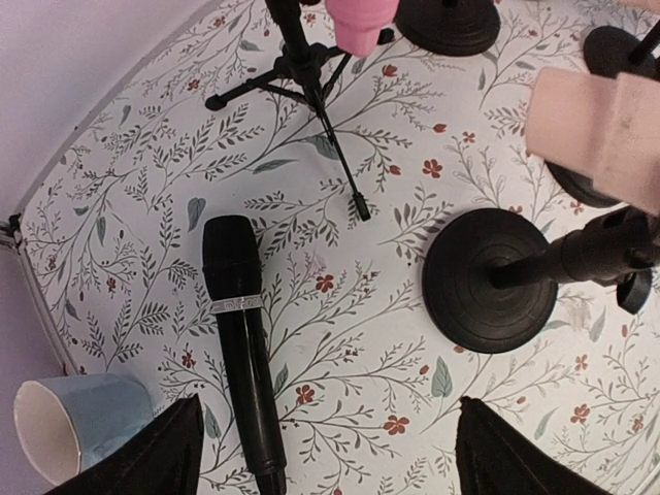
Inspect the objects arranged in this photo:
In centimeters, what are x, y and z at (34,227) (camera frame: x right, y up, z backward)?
(-36.9, 2.0, -33.8)

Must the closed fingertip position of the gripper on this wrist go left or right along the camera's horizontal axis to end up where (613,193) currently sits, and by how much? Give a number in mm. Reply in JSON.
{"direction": "right", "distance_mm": 67}

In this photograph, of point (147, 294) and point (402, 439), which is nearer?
point (402, 439)

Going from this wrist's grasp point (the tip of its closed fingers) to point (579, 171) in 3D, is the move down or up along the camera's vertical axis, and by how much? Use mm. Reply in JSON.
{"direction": "up", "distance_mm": 70}

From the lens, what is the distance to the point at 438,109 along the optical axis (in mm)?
284

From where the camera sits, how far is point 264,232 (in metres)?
0.288

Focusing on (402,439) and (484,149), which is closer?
(402,439)

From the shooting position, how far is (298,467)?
0.250 meters

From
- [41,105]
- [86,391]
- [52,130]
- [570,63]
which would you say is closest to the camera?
[86,391]

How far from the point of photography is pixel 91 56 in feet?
1.026

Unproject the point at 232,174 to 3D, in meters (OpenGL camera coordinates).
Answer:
(-0.084, 0.061, -0.302)

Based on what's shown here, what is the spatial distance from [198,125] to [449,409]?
1.114 ft

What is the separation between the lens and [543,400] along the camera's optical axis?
23.0 cm

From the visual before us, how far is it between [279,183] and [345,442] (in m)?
0.221

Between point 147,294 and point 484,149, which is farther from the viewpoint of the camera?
point 147,294

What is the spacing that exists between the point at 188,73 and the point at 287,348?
30.1 centimetres

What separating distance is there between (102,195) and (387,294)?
12.10 inches

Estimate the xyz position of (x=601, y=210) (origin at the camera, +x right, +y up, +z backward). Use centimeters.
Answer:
(24.5, 2.9, -24.7)

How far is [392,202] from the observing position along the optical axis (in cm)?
27.7

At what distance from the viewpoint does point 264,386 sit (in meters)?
0.242

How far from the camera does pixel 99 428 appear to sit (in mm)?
191

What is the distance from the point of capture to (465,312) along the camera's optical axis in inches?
9.37

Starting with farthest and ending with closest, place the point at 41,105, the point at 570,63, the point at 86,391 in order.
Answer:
the point at 41,105
the point at 570,63
the point at 86,391

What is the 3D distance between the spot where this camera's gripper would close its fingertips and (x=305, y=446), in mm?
196

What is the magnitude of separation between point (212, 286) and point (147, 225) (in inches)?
4.66

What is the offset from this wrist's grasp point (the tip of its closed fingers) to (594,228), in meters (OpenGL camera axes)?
(0.096, 0.057, -0.008)

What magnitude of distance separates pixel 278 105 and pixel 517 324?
0.904 feet
